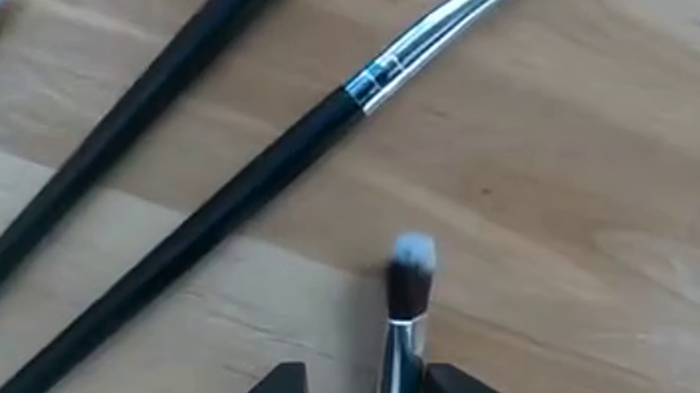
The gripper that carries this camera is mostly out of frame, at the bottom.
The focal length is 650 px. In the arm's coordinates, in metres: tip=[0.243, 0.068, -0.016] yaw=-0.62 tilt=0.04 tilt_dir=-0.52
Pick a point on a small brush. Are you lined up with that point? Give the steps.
Small brush: at (391, 386)
Where the gripper would land: (375, 383)
Offset right in the image ≈ 0.002 m
Offset up in the image ≈ 0.002 m
Image right, in the arm's axes = (cos(yaw), sin(yaw)) = (cos(-0.62), sin(-0.62)) = (0.814, -0.581)
Image up, in the arm's axes = (-sin(yaw), cos(yaw)) = (0.581, 0.814)
Move = offset right × image right + offset up × image up = 0.002 × (0.814, -0.581) + 0.002 × (0.581, 0.814) = (0.003, 0.000) m
Goal = tip + move = (0.243, 0.068) + (0.003, 0.000) = (0.246, 0.068) m
Length of the move = √(0.003² + 0.000²) = 0.003 m
Lined up (within 0.02 m)? 0.003 < 0.02, so yes
